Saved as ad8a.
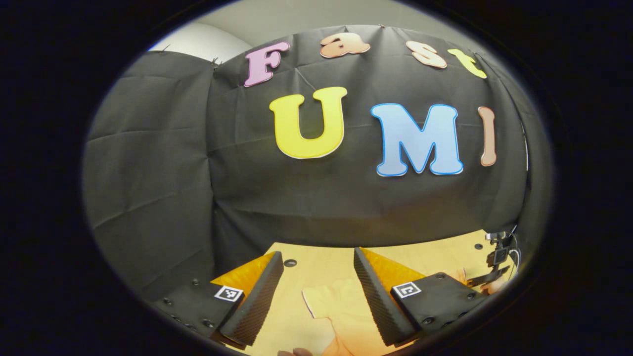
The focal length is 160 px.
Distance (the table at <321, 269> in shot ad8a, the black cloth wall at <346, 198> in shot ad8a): 34.3 centimeters
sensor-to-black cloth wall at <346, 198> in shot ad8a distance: 62.7 centimeters
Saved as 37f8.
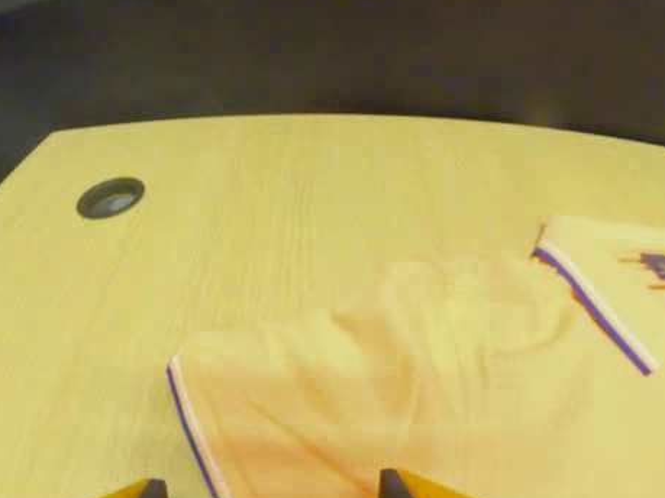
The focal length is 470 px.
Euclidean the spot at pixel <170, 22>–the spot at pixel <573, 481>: 49.0 centimeters
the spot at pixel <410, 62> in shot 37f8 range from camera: 40.5 centimeters
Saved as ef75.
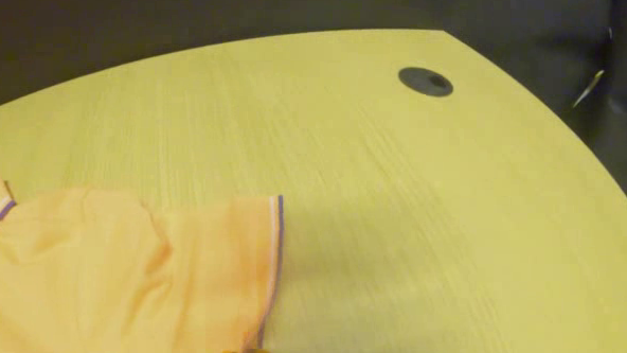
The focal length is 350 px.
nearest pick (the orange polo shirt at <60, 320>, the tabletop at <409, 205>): The orange polo shirt
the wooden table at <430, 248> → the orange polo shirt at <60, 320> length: 20.7 centimeters
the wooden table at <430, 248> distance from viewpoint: 17.5 centimeters
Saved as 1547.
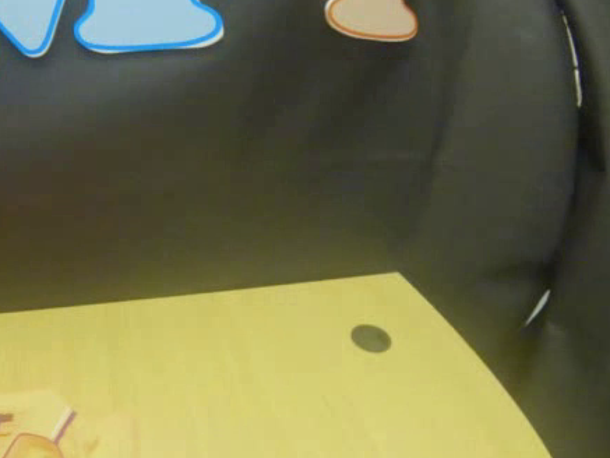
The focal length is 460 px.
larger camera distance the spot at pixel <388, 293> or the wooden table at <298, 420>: The spot at pixel <388, 293>
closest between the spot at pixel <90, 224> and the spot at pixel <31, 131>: The spot at pixel <31, 131>
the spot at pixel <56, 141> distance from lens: 43.0 centimeters
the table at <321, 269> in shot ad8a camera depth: 52.6 centimeters
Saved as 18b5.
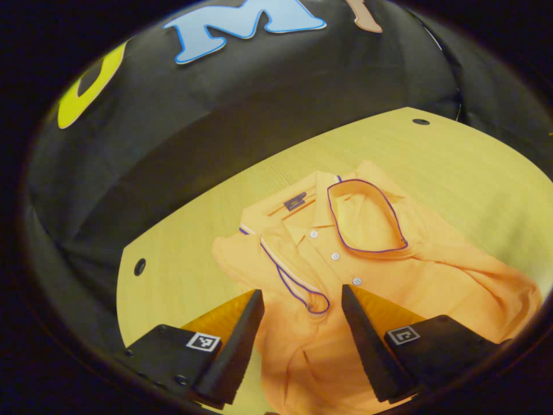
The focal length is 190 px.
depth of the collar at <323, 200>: 25.2 centimeters
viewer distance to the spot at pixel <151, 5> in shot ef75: 29.0 centimeters
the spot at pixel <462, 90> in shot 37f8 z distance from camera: 42.6 centimeters
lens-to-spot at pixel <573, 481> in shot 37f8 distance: 17.2 centimeters
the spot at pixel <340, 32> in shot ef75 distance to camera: 38.7 centimeters
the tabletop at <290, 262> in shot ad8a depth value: 57.8 centimeters
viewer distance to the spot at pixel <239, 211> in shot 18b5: 34.0 centimeters
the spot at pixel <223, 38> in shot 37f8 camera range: 38.3 centimeters
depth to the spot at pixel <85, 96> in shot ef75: 28.4 centimeters
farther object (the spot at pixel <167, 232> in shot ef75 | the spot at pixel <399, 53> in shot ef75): The spot at pixel <399, 53> in shot ef75
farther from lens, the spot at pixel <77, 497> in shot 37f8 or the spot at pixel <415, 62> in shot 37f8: The spot at pixel <415, 62> in shot 37f8
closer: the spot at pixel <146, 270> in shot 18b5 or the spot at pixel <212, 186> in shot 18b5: The spot at pixel <146, 270> in shot 18b5
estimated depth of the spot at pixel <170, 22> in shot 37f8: 36.8 centimeters
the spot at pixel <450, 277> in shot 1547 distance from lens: 71.1 centimeters
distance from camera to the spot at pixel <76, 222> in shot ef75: 17.4 centimeters
